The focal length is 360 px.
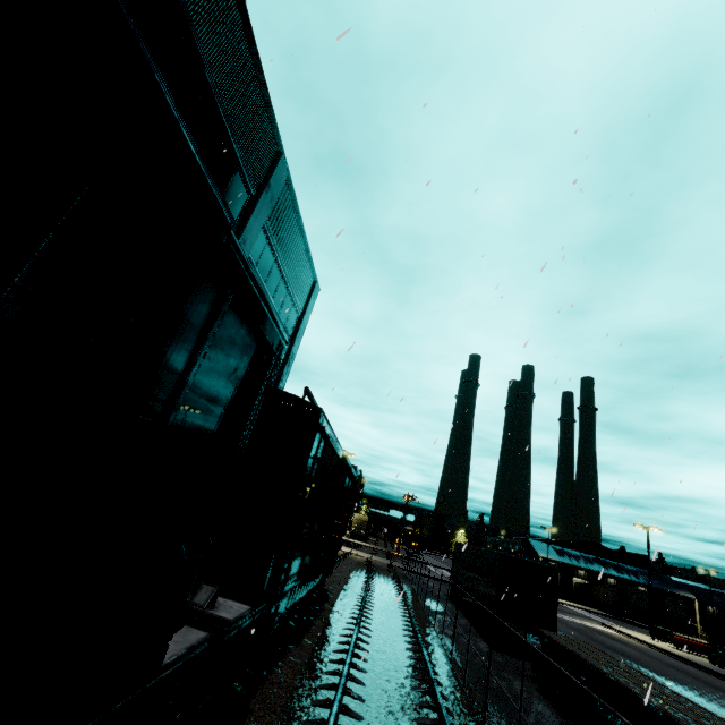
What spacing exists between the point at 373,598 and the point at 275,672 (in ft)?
36.8

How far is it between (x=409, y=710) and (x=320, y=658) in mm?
2498

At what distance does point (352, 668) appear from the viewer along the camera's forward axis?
859 cm

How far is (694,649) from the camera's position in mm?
33594

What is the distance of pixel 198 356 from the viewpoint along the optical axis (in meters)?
2.82

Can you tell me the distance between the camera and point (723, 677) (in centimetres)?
2422

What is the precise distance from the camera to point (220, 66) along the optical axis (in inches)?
388

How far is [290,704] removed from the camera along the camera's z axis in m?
6.58

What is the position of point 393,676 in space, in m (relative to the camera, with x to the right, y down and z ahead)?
(0.76, 7.67, 8.84)

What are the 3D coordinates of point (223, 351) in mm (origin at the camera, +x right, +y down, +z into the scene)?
(-1246, -97, 3254)

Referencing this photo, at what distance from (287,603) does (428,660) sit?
14.7 ft

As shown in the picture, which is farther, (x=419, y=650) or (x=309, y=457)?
(x=419, y=650)

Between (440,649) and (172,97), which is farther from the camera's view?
(440,649)

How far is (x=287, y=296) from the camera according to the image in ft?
59.4

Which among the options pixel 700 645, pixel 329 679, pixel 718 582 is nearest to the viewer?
pixel 329 679

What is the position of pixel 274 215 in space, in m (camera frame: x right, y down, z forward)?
(-3.57, -5.97, 14.74)

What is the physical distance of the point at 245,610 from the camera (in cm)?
559

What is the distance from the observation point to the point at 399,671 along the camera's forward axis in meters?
9.28

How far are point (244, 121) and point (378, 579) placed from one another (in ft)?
84.8

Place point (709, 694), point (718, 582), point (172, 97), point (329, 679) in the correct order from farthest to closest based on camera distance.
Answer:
point (718, 582), point (709, 694), point (172, 97), point (329, 679)

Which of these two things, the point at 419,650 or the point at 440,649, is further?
the point at 440,649

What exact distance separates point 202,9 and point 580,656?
67.0 ft

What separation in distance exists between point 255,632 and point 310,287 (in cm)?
1710
